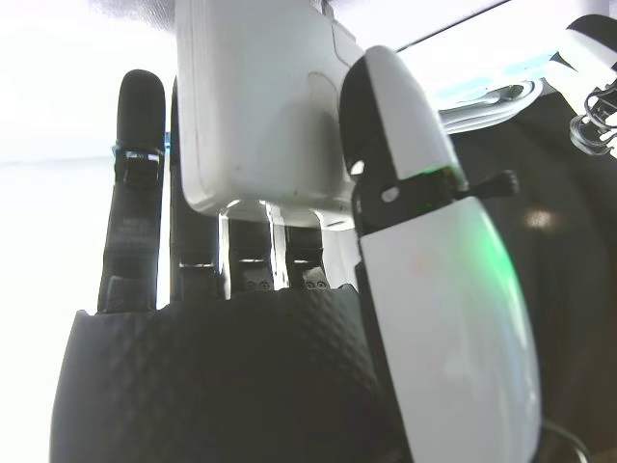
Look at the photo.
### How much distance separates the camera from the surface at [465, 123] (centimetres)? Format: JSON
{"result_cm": 31.4}

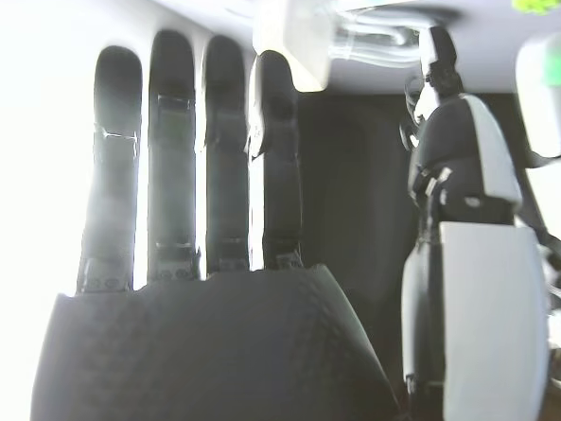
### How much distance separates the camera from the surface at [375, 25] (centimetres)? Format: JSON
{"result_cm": 32.5}

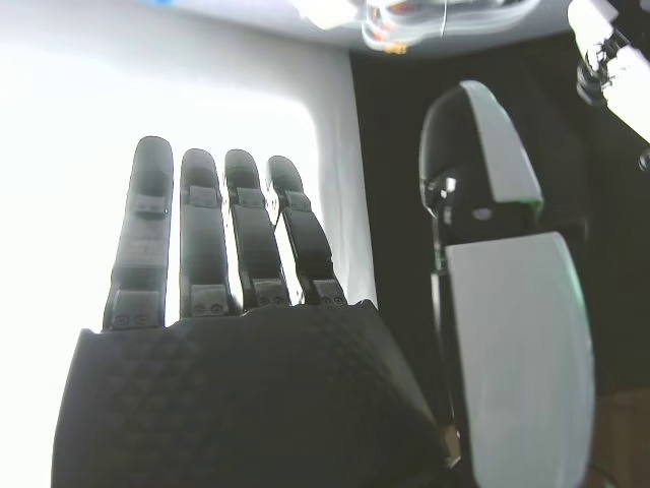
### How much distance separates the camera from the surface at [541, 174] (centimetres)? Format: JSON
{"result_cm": 72.9}

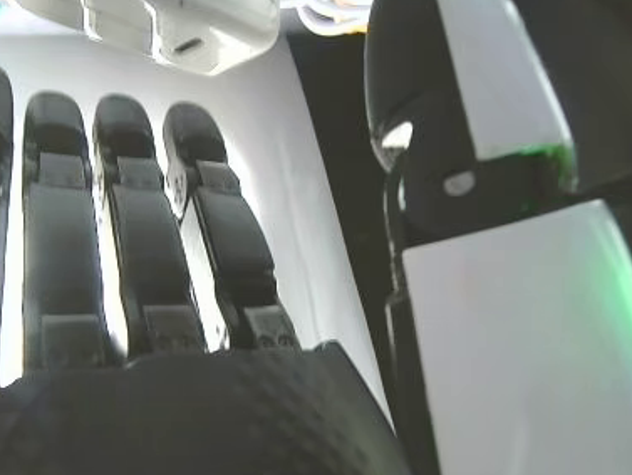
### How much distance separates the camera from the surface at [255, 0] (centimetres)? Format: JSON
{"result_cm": 12.2}

